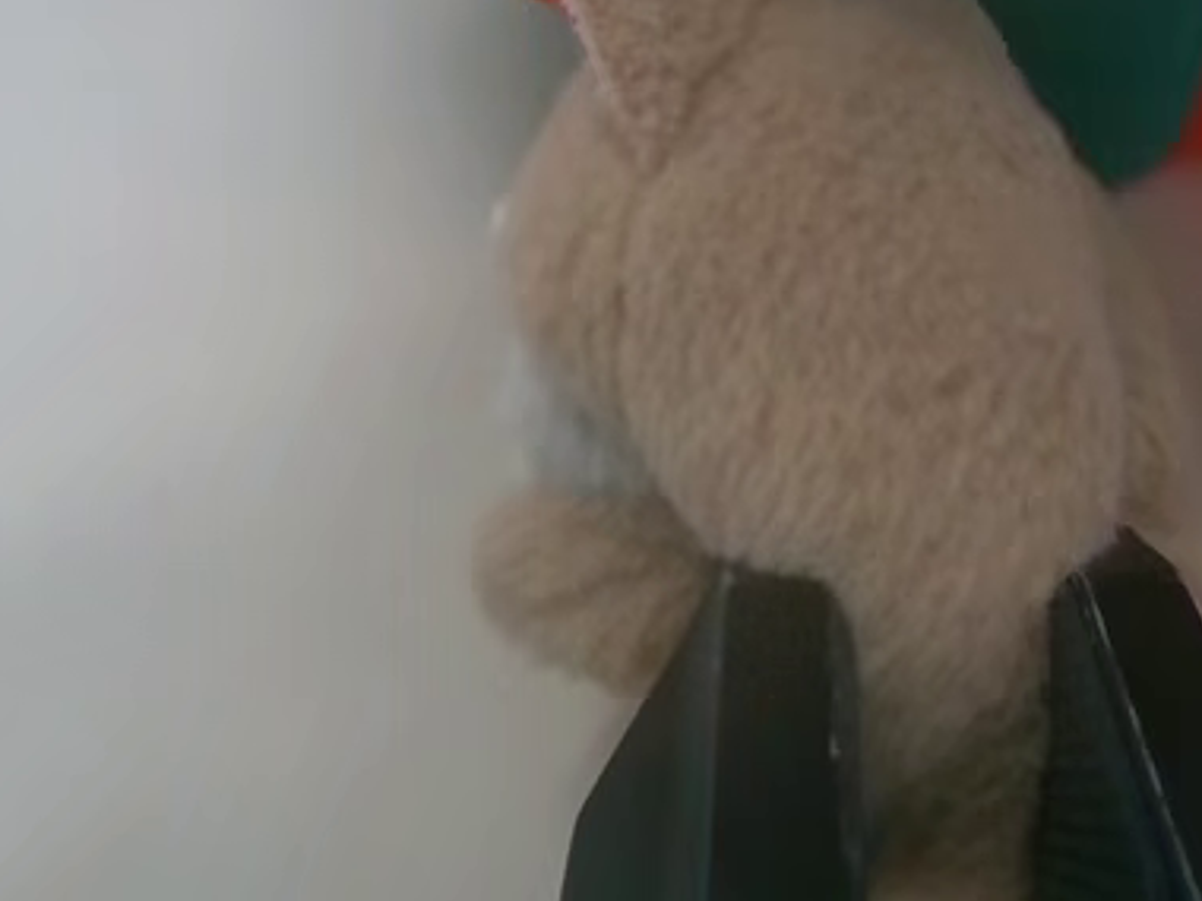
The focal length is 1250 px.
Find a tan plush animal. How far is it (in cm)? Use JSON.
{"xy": [833, 311], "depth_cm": 8.3}
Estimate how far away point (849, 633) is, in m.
0.077
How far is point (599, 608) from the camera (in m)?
0.091
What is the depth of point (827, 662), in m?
0.071
